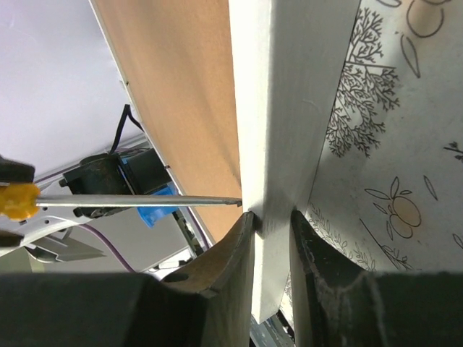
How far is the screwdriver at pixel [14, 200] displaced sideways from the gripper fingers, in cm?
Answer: Left by 9.7 cm
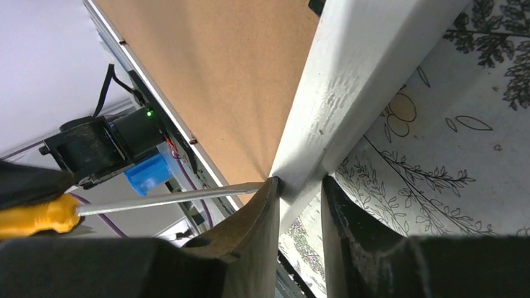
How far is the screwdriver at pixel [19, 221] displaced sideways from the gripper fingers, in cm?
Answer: Left by 12.7 cm
